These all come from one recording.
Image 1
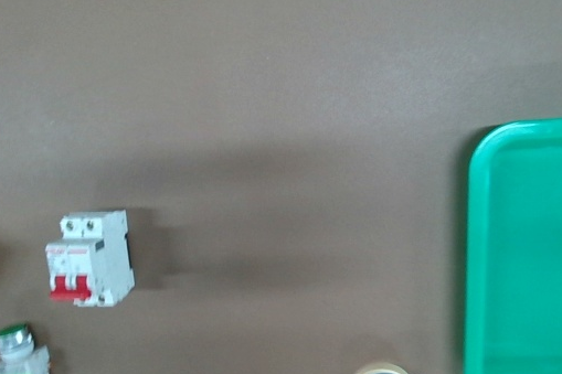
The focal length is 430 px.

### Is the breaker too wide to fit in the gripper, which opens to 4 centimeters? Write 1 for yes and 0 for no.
1

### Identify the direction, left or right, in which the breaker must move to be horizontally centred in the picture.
Right.

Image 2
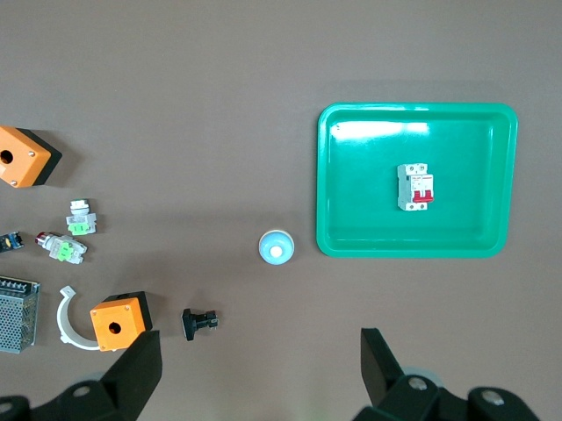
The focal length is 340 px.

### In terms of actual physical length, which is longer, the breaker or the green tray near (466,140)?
The green tray.

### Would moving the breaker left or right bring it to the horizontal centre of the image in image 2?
Left.

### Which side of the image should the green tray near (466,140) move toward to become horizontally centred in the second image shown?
Left.

